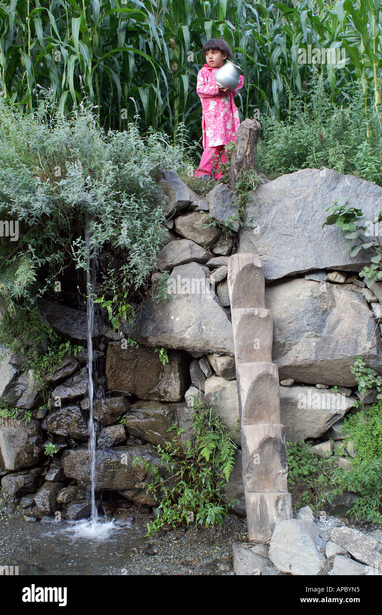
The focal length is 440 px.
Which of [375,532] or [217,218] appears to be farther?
[217,218]

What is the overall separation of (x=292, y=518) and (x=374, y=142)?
12.8 feet

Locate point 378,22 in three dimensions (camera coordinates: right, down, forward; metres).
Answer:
(2.14, -3.25, 5.05)

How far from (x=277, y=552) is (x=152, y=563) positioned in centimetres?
97

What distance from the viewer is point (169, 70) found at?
5516 mm

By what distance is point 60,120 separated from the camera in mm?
4211

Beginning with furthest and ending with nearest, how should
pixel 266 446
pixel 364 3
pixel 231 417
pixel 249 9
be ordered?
pixel 249 9 → pixel 364 3 → pixel 231 417 → pixel 266 446

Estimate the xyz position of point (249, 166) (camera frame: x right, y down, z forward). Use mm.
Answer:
(570, -1385, 4340)

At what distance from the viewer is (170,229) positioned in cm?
450

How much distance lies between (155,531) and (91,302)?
7.18 feet

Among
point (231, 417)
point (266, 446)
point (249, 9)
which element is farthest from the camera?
point (249, 9)

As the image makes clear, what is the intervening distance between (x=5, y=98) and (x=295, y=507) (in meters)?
4.82

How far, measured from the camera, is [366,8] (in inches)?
195

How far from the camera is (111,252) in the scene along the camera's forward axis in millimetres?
4316

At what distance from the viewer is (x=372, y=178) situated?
443 cm

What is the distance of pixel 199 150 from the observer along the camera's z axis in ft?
21.4

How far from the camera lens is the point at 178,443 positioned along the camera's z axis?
4.15 metres

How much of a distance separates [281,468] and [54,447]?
2300mm

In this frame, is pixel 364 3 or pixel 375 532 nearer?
pixel 375 532

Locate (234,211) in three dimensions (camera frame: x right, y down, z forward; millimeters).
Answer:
(427, -952, 4383)

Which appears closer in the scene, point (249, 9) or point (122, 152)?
point (122, 152)

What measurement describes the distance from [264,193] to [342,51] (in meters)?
2.82

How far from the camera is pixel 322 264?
13.6 ft
